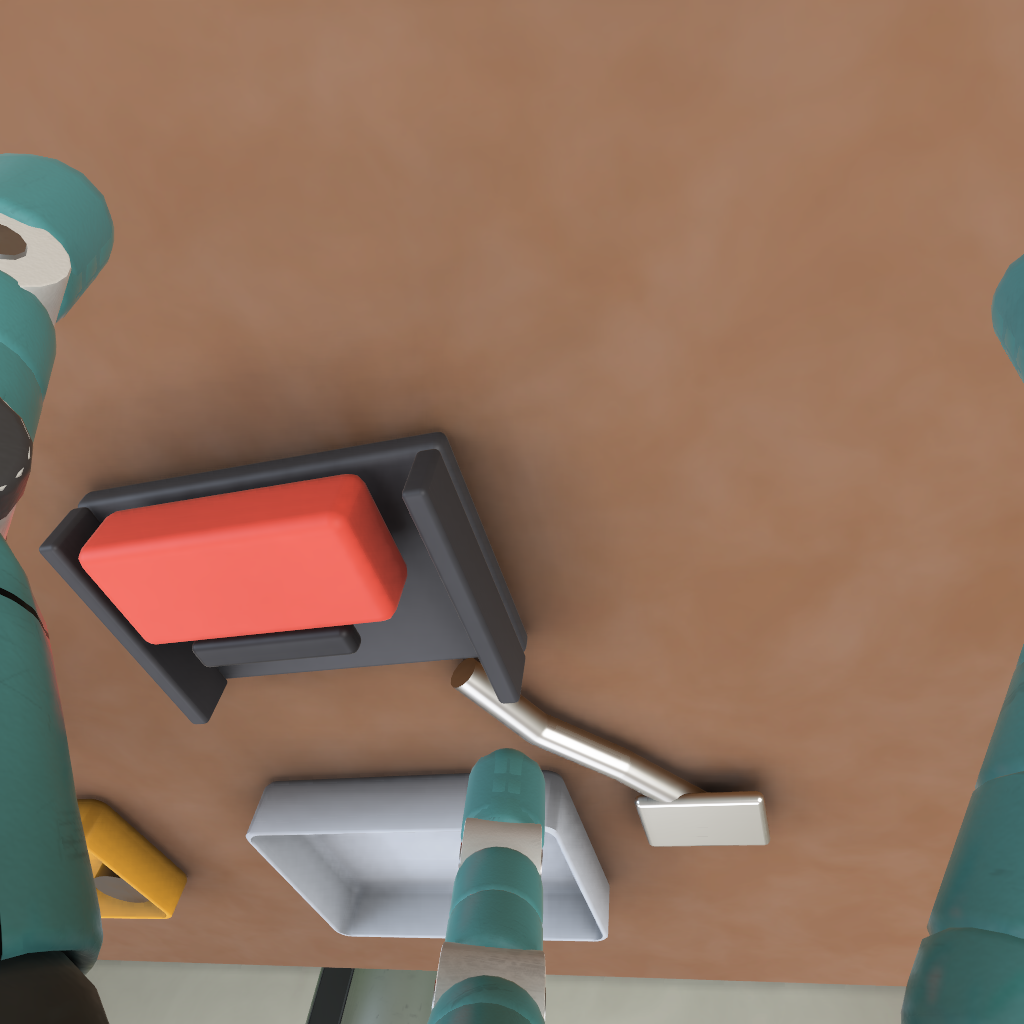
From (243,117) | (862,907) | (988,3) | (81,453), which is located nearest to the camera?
(988,3)

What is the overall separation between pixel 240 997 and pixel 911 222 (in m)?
3.458

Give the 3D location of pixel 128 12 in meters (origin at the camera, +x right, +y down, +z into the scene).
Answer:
(-0.088, -0.114, 0.178)

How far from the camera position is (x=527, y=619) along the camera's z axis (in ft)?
0.970

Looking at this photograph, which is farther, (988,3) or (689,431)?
(689,431)

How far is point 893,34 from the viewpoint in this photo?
0.531ft

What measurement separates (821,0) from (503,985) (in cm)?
19.4

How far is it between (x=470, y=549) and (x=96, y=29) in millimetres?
164

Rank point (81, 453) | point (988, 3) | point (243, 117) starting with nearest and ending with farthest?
point (988, 3) → point (243, 117) → point (81, 453)

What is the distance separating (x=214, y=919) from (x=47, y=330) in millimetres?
568

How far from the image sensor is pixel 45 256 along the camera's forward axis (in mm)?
93

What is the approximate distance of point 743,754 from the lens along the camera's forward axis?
33.5 cm

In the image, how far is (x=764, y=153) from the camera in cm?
18.0

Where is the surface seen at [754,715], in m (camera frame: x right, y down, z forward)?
(0.099, 0.083, 0.316)

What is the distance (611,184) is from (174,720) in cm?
32.1

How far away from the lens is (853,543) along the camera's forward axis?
0.825ft

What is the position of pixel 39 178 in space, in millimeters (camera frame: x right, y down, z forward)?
(-61, -43, 101)

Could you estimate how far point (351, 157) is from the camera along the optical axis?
0.631 feet

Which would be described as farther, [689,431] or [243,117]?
[689,431]

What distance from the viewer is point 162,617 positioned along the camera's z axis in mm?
254

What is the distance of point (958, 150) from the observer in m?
0.174

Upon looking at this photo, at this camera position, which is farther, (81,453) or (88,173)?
(81,453)

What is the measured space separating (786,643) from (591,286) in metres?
0.157
